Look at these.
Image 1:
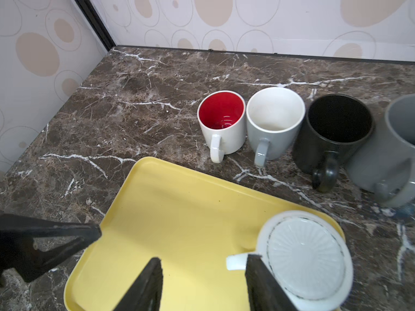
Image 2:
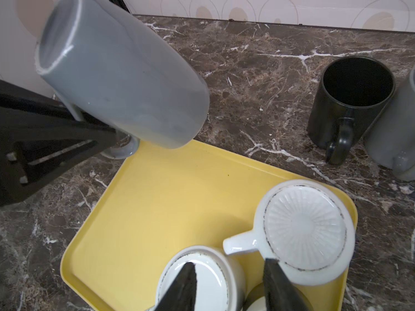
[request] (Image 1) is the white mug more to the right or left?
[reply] right
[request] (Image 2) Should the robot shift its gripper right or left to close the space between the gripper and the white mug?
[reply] right
